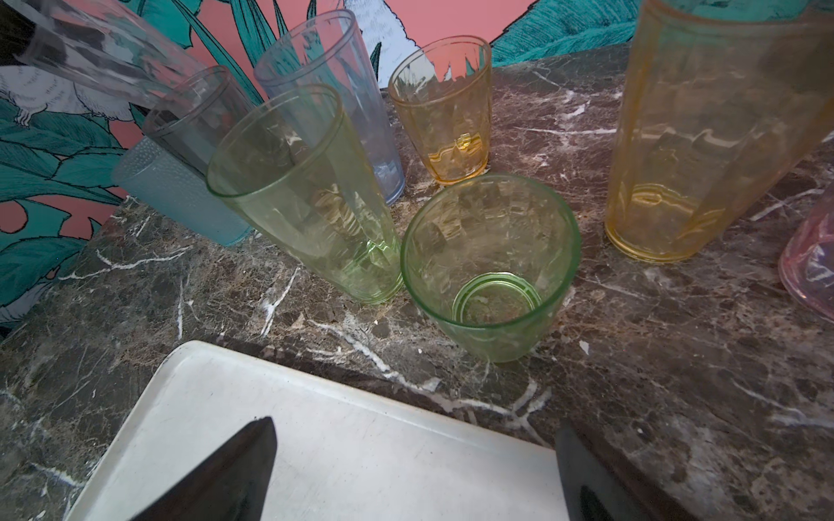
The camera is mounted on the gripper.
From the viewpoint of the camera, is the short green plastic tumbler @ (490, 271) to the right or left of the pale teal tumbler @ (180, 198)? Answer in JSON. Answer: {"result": "right"}
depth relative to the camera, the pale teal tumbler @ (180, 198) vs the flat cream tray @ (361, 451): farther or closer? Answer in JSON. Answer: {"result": "farther"}
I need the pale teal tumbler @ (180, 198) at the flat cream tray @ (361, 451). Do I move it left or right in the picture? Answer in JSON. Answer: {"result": "right"}
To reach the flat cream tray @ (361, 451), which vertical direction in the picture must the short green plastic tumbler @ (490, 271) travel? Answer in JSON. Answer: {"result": "down"}
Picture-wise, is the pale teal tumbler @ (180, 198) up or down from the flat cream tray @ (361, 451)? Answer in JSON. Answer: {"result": "up"}
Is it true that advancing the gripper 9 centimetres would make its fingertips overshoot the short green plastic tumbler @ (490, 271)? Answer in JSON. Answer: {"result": false}
